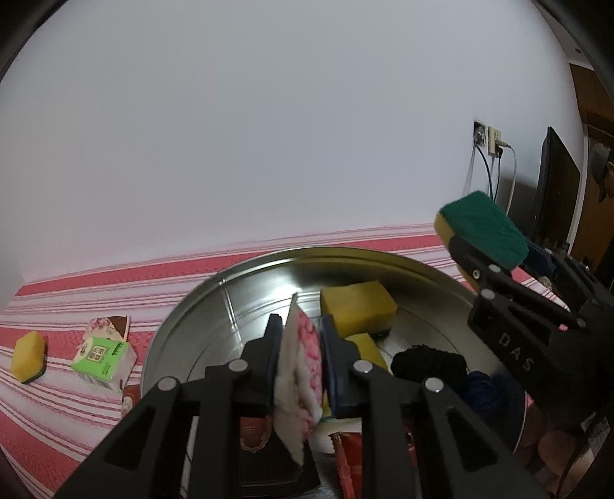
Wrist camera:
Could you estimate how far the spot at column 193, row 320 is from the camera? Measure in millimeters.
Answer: 192
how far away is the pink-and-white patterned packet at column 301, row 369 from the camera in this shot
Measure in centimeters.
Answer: 7.9
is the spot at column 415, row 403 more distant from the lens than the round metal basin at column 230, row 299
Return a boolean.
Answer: False
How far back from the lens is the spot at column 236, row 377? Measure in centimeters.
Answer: 7.0
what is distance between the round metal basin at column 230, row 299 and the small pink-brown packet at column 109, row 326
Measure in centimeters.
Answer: 16.5
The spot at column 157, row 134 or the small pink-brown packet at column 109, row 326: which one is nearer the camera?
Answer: small pink-brown packet at column 109, row 326
